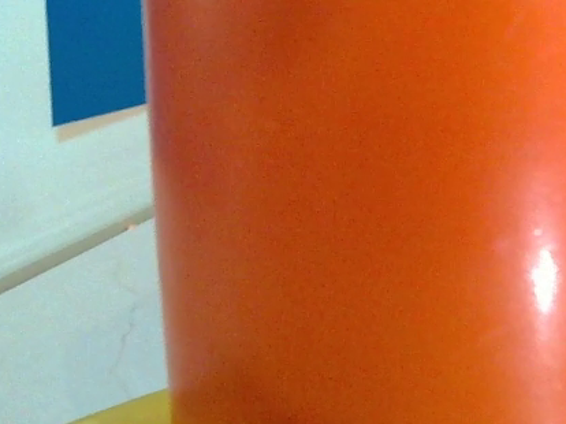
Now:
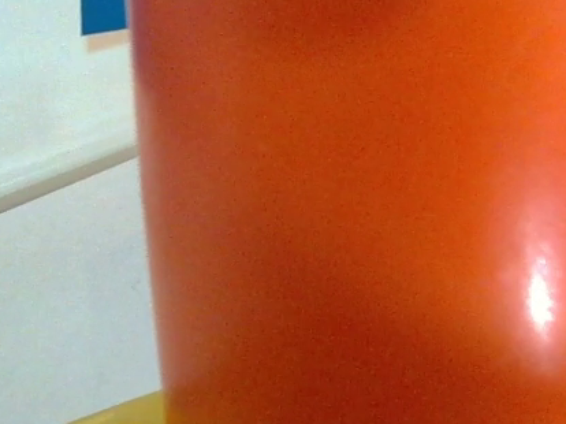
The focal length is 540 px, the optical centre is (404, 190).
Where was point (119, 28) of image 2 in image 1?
[88, 116]
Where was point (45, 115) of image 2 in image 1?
[19, 206]
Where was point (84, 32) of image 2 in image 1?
[54, 124]
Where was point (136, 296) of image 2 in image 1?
[113, 379]
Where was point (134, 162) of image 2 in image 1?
[109, 243]
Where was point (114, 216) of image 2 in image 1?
[90, 300]
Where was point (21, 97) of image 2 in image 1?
out of view
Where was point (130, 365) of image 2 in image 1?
out of view
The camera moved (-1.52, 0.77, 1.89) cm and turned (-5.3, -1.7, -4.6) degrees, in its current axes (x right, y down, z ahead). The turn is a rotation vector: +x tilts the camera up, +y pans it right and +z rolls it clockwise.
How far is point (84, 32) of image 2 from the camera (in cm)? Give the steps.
Match in image 1: (54, 124)
Lens distortion: small
Without the rotation = (54, 124) rotated by (5.3, 1.7, 4.6) degrees = (79, 47)
Parallax in y = 47 - 32 = 15 px
Pixels from centre = 47 - 190 = -143 px
Depth = (focal length · move down - pixels from centre · move ahead) / parallax = (540 · 0.77 - (-143) · 1.89) / 15 = (415.8 - (-270.27)) / 15 = 686.07 / 15 = 45.7 cm
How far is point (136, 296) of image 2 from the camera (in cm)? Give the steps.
Match in image 1: (113, 379)
Lens distortion: small
Without the rotation = (113, 379) rotated by (5.3, 1.7, 4.6) degrees = (129, 300)
Parallax in x = 129 - 136 = -7 px, too small to triangulate
Depth ≈ 39.4 cm
